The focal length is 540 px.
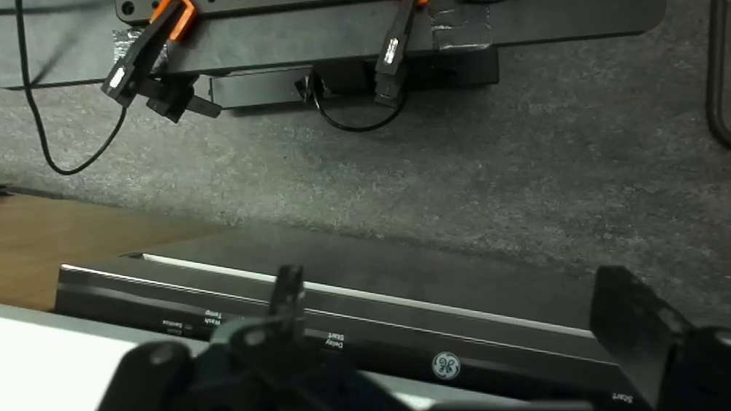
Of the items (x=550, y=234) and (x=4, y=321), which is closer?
(x=4, y=321)

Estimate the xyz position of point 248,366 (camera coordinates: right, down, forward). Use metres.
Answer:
(-0.023, 0.032, 0.106)

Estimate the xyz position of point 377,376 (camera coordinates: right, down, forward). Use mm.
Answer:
(8, 118, 366)

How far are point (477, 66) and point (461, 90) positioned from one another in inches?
2.28

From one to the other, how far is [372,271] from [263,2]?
0.33 m

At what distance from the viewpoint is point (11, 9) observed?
1.621 ft

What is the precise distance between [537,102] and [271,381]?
1078 mm

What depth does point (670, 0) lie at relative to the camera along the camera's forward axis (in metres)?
1.05

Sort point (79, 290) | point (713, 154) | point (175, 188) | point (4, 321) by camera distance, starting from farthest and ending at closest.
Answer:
point (175, 188) → point (713, 154) → point (79, 290) → point (4, 321)

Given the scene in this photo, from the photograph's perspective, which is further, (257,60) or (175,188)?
(175,188)

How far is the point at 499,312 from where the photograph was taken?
1.610 feet

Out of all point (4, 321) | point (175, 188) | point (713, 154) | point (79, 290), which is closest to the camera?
point (4, 321)

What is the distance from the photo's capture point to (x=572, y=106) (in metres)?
1.08

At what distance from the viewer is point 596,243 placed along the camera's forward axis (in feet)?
3.54

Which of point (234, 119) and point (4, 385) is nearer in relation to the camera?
point (4, 385)

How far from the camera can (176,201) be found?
1.19 metres

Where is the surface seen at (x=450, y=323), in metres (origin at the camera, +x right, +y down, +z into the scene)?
(0.065, 0.092, 0.415)

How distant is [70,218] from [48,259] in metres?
0.37

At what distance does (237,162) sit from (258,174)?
0.179 feet

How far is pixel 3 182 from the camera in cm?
118.7

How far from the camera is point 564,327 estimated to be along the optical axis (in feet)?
1.52

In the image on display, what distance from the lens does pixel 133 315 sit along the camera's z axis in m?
0.41

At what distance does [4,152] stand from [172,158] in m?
0.45
